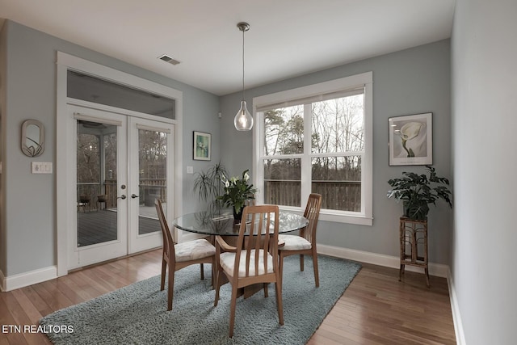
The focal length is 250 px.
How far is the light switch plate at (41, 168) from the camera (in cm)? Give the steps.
Edges: (31, 167), (52, 167)
Actual size ~ 23.9 cm
Size in the image = 52 - 31 = 21 px
Distance from the camera = focal length * actual size / size in the image = 250 * 23.9 / 21 = 284.5 cm
